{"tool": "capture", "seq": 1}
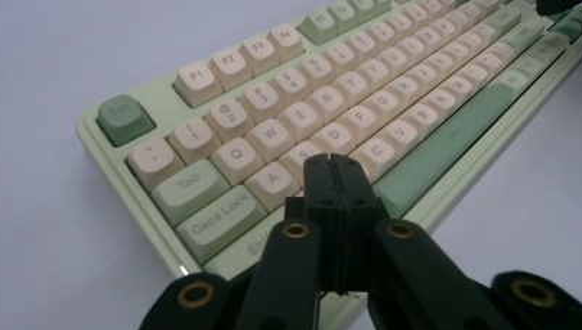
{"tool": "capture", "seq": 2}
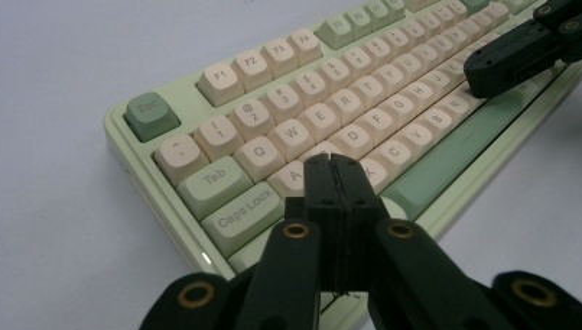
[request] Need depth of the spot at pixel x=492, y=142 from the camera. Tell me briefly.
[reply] 0.171 m, roughly.
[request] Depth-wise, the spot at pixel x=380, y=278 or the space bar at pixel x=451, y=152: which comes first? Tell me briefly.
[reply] Going with the spot at pixel x=380, y=278.
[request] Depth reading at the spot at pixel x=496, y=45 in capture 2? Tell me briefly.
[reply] Maybe 0.169 m.
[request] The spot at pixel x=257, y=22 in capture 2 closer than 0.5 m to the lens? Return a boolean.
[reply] True
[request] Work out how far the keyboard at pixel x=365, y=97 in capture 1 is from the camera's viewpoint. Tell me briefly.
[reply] Maybe 0.171 m.
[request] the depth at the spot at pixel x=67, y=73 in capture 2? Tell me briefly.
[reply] Depth: 0.201 m.
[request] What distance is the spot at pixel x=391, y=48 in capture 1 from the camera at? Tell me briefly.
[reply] About 0.187 m.
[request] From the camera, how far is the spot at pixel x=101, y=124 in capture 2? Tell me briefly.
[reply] Close to 0.180 m.
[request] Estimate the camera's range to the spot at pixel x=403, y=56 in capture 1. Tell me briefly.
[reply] Close to 0.186 m.
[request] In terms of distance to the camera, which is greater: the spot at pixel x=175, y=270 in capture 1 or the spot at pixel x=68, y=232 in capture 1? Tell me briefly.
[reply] The spot at pixel x=68, y=232 in capture 1 is more distant.
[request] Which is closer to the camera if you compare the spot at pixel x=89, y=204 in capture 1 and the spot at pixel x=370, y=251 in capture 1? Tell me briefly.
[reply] It's the spot at pixel x=370, y=251 in capture 1.
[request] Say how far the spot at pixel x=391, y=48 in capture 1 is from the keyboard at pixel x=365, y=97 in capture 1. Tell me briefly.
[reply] It's about 0.042 m.
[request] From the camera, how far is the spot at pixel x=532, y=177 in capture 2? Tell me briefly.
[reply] I'd say 0.187 m.
